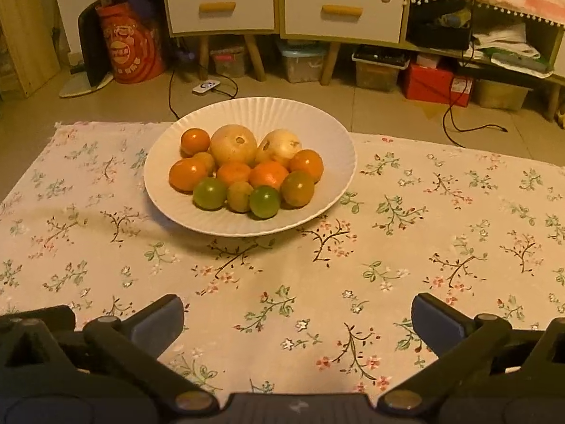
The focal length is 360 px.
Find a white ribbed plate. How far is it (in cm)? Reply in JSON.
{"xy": [339, 139], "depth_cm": 36.1}
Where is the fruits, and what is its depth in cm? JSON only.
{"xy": [244, 172], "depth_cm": 33.1}
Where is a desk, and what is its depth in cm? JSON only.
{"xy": [467, 225], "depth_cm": 32.2}
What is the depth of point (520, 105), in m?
1.073
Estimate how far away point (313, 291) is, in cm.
27.6
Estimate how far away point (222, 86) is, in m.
1.166
